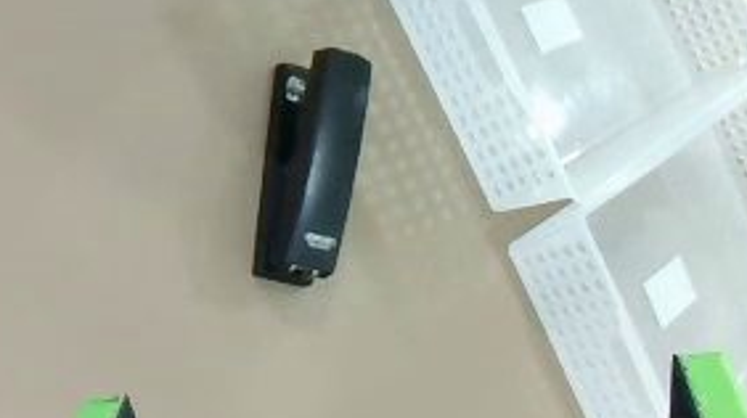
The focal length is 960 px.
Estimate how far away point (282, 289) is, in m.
0.484
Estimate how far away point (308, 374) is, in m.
0.476
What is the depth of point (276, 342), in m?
0.473
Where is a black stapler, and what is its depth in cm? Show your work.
Position in the image: (313, 162)
Edges: (299, 283), (325, 49)
Span in the image = √((325 - 299)² + (283 - 49)²) = 235 px
Physical span ≈ 11.6 cm
Distance = focal length · physical span / span in the image = 960 · 11.6 / 235 = 47.4 cm
